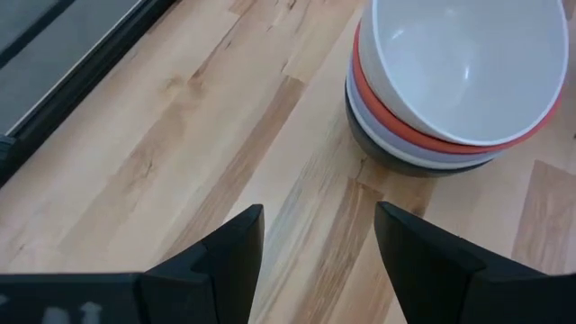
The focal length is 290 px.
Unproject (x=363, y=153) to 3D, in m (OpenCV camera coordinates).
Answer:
(0.079, -0.013, 0.317)

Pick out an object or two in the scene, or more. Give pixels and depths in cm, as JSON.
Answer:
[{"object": "white bowl", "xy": [468, 63], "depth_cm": 24.2}, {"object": "table", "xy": [319, 226], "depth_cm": 28.8}]

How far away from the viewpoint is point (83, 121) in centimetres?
33.1

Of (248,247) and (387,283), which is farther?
(387,283)

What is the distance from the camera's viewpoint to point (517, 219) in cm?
29.0

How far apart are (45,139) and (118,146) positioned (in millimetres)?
82

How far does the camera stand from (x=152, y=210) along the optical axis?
0.29 m

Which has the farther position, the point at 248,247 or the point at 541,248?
the point at 541,248

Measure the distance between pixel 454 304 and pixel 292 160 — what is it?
0.26 meters

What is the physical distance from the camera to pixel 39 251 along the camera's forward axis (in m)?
0.28

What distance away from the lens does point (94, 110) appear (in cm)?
33.7

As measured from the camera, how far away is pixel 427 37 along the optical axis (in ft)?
0.82

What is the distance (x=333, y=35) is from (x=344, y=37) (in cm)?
1.4

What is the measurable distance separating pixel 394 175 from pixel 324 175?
0.244 feet

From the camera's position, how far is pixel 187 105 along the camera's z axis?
340mm

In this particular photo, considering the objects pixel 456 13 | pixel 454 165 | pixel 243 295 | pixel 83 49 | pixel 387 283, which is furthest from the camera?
pixel 83 49

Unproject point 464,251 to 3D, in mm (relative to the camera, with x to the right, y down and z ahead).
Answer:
(40, 20, 67)

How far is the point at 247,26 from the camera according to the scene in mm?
385
